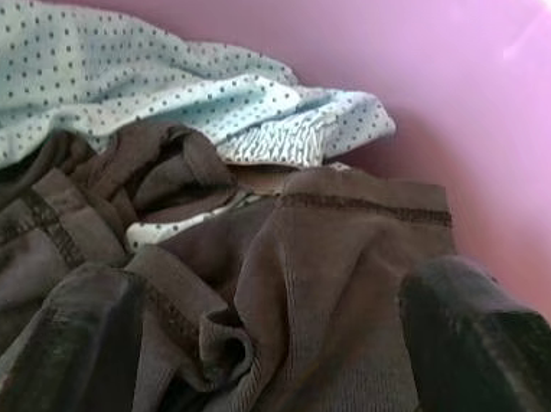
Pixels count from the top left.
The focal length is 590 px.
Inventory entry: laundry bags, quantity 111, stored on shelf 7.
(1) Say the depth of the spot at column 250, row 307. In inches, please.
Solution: About 5.8 inches
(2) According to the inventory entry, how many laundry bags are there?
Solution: The entry lists 111 laundry bags.
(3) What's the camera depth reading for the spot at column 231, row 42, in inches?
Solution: About 10.7 inches
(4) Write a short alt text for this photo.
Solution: A gripper's dark fingers reach toward crumpled clothes against a pink surface.
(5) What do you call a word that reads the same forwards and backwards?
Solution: A palindrome
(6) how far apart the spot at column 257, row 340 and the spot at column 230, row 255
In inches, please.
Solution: About 1.5 inches
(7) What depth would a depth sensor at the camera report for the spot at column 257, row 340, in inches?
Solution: About 5.6 inches
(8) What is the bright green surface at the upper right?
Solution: It's pink, not green
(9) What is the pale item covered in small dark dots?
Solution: Dotted fabric
